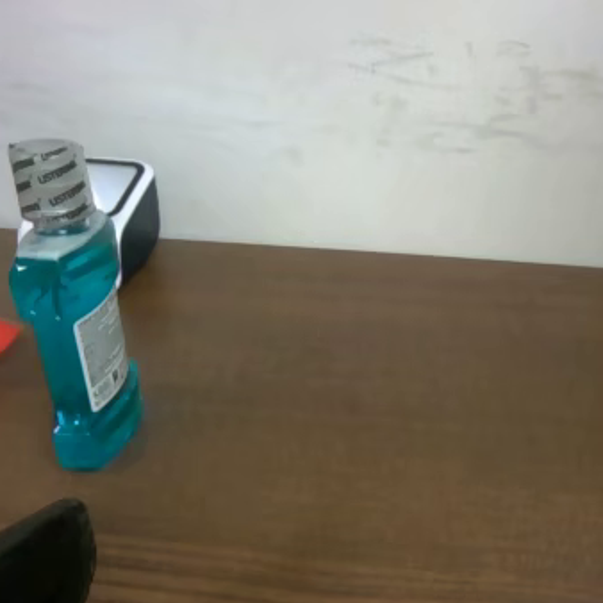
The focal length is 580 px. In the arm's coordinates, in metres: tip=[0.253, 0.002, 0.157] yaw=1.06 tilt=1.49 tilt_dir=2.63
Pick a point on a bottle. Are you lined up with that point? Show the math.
Bottle: at (65, 268)
Spot straight below the gripper: below the picture
Error right in the picture ≈ -0.144 m
Error up in the picture ≈ 0.182 m
Picture right, in the arm's axes = (cos(yaw), sin(yaw)) = (cos(1.06), sin(1.06)) = (0.489, 0.872)
Picture up, in the arm's axes = (-sin(yaw), cos(yaw)) = (-0.872, 0.489)
Move = error right * picture right + error up * picture up = -0.144 * (0.489, 0.872) + 0.182 * (-0.872, 0.489) = (-0.229, -0.037) m
Goal = tip + move = (0.253, 0.002) + (-0.229, -0.037) = (0.024, -0.035) m
Distance to move = sqrt((-0.229)^2 + (-0.037)^2) = 0.232 m
Lined up (within 0.02 m)? 0.232 >= 0.02, so no
